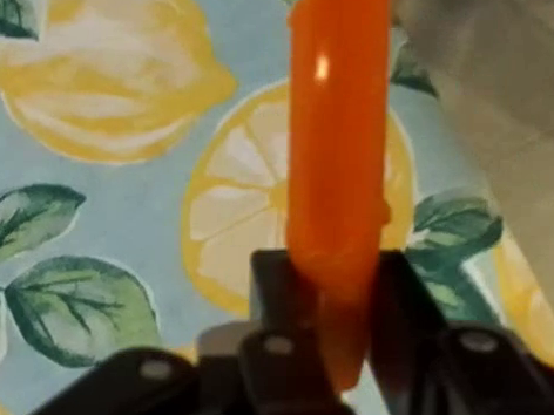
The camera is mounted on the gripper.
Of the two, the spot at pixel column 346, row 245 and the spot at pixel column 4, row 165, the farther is the spot at pixel column 4, row 165.
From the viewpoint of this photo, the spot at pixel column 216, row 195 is 283 millimetres away.
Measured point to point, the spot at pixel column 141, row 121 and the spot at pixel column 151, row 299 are 61 millimetres apart.
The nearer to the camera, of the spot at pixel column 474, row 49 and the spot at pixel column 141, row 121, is the spot at pixel column 141, row 121.
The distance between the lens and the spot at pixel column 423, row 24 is 1051 millimetres.
